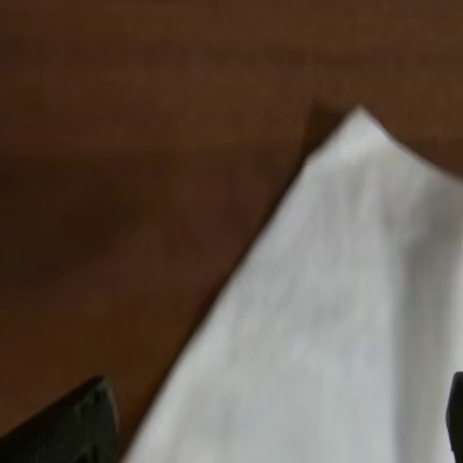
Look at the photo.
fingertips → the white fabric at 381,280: 11.2 centimetres
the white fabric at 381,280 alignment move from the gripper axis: 4.3 centimetres to the right; 3.1 centimetres down
